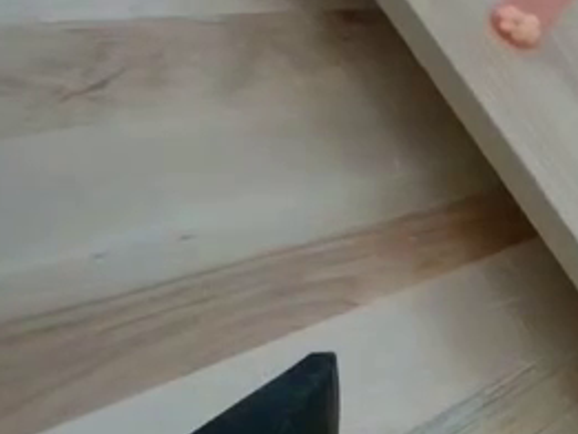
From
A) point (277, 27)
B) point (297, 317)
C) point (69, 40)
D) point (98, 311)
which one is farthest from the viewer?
point (277, 27)

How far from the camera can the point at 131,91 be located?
0.855ft

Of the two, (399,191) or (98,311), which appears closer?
(98,311)

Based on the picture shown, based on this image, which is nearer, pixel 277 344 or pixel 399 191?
pixel 277 344

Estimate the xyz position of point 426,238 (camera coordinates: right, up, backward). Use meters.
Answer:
(0.053, -0.008, -0.273)

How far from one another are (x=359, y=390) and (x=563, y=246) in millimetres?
86

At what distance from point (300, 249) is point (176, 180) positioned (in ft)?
0.151

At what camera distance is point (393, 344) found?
0.240 metres

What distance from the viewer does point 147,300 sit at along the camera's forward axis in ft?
0.718

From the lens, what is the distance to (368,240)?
10.28 inches

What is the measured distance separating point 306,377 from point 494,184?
0.750 feet

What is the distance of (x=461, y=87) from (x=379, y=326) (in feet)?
0.302

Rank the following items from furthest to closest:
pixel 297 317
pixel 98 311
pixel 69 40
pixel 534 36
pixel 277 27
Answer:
1. pixel 277 27
2. pixel 534 36
3. pixel 69 40
4. pixel 297 317
5. pixel 98 311

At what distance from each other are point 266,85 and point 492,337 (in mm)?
130

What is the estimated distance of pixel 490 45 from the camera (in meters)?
0.277

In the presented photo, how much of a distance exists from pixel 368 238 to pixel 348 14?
0.396ft

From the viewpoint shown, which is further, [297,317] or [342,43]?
[342,43]

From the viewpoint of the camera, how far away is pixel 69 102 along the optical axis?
0.248 metres

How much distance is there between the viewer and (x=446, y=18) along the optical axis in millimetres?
274

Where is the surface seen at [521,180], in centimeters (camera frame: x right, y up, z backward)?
(8.2, 1.3, -24.5)

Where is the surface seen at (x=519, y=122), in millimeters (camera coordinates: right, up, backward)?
(85, 35, -256)

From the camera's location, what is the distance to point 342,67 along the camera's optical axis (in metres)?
0.309

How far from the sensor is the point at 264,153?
10.49 inches
